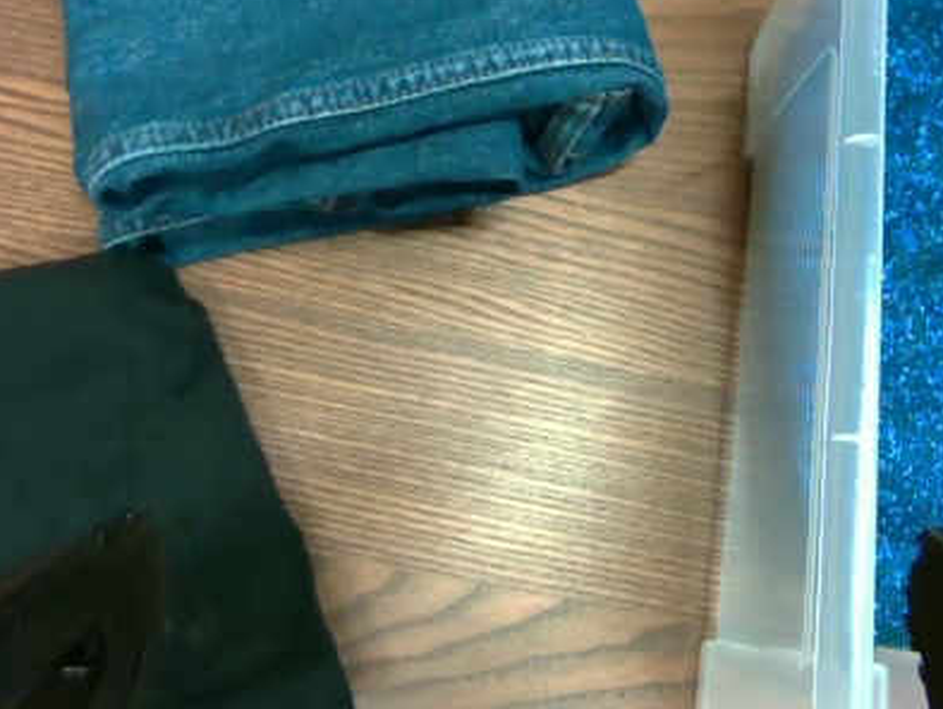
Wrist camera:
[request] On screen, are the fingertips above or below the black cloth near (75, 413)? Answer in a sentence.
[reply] In the picture, the fingertips are below the black cloth near (75, 413).
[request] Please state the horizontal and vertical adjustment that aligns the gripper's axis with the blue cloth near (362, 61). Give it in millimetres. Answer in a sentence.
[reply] Aligning the claw with the blue cloth near (362, 61) in the gripper frame takes 58 mm left and 23 mm up.
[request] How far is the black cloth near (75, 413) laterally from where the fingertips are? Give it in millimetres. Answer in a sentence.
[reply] The off-center distance of the black cloth near (75, 413) from the gripper centerline is 151 mm left.
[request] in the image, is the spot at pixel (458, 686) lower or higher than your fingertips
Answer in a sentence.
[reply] In the image, the spot at pixel (458, 686) appears lower than the fingertips.
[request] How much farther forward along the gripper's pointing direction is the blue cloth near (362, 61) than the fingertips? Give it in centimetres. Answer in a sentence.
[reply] Counting only the direction the gripper points, the blue cloth near (362, 61) is ahead of the jaw tips by 20.0 cm.
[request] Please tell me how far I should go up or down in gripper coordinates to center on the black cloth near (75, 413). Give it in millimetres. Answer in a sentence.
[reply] The up/down offset of the black cloth near (75, 413) from the tool axis, in the end effector's frame, is 80 mm down.
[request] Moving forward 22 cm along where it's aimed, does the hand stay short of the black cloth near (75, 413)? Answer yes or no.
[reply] No.
